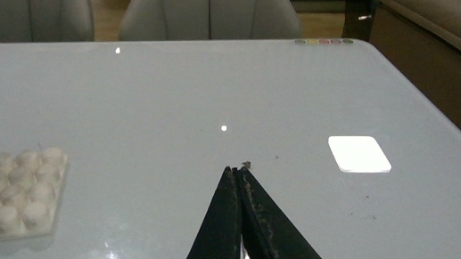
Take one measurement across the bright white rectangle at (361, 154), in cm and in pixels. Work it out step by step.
Real size: about 7.3 cm
Endpoints: (333, 154), (384, 154)
Size in the image = 384 - 333 = 51 px
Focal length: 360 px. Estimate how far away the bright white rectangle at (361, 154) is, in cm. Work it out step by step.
Distance = focal length * real size / size in the image = 360 * 7.3 / 51 = 51.5 cm
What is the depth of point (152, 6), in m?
0.921
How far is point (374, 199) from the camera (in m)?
0.431
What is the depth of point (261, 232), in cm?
7.3
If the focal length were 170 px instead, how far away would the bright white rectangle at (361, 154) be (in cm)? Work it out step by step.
Distance = focal length * real size / size in the image = 170 * 7.3 / 51 = 24.3 cm
